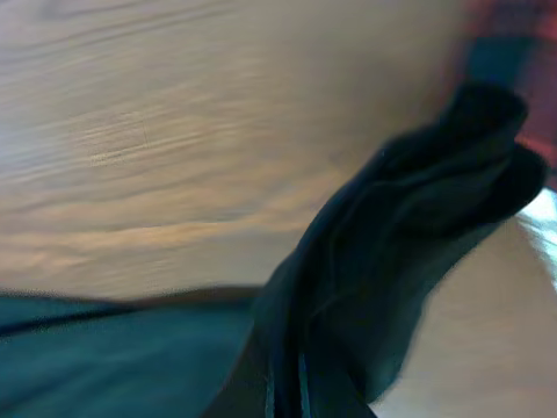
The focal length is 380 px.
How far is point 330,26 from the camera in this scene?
0.942 ft

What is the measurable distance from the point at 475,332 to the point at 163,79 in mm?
298

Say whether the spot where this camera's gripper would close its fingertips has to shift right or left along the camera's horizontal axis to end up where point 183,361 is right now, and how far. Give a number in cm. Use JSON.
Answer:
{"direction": "left", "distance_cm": 6.8}

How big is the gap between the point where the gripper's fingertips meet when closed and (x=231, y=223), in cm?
18.7

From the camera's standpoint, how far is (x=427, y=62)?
0.862ft

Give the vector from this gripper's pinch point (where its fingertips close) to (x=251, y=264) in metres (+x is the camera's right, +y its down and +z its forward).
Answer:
(-0.021, 0.005, 0.173)

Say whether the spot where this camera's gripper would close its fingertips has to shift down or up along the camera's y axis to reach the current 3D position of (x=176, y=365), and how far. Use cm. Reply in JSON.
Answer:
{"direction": "down", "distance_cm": 7.6}

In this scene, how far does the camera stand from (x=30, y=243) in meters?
0.317

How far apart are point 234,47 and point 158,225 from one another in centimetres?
15.6

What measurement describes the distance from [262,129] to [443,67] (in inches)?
5.35

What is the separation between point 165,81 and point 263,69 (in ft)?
0.281

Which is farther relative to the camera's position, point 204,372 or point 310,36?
point 310,36

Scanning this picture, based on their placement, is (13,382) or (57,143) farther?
(57,143)

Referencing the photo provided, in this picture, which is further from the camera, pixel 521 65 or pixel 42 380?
pixel 42 380

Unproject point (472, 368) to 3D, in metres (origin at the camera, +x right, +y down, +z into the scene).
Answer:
(0.117, 0.096, 0.222)

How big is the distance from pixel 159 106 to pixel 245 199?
0.112m

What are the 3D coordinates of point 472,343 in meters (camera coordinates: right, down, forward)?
(0.118, 0.081, 0.224)

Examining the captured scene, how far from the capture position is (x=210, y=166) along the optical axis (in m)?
0.290

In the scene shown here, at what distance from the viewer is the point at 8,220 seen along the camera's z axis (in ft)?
1.075

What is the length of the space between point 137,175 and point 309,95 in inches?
5.90

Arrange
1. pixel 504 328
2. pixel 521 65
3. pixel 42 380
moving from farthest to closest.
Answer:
pixel 42 380
pixel 504 328
pixel 521 65

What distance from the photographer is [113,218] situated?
0.302 meters

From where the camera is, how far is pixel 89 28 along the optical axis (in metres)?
0.347

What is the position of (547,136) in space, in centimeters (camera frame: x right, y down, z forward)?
(14.5, -3.9, 19.7)

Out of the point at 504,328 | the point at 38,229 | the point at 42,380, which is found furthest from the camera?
the point at 38,229

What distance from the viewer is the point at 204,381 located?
0.855ft

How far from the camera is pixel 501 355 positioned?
219mm
